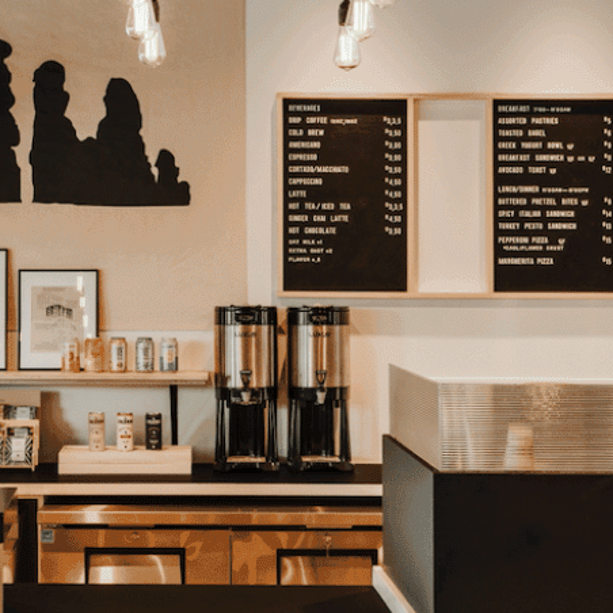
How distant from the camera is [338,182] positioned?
4.79 m

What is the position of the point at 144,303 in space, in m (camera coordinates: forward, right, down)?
(4.76, -0.59, -0.01)

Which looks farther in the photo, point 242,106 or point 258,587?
point 242,106

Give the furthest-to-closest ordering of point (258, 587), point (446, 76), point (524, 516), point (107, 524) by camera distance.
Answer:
point (446, 76)
point (107, 524)
point (258, 587)
point (524, 516)

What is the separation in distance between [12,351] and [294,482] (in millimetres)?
1167

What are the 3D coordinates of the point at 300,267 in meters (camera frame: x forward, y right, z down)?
(4.77, -0.03, -0.13)

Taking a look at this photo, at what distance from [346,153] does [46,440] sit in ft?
4.86

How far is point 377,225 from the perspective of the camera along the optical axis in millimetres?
4818

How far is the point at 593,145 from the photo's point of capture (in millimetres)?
4878

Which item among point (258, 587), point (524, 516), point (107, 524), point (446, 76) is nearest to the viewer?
point (524, 516)

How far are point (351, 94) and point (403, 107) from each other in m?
0.19

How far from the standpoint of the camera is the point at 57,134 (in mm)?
4735

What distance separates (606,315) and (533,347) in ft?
0.92

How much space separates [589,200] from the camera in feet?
16.0

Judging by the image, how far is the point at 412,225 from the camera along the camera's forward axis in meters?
4.82

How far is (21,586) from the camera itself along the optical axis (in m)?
2.63

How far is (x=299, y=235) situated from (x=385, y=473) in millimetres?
2233

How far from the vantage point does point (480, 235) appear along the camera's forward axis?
16.0ft

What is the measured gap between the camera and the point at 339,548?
4108 millimetres

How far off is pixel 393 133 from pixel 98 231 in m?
1.11

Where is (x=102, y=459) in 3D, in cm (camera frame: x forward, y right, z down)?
(437, -68, 51)

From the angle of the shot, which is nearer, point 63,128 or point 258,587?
point 258,587
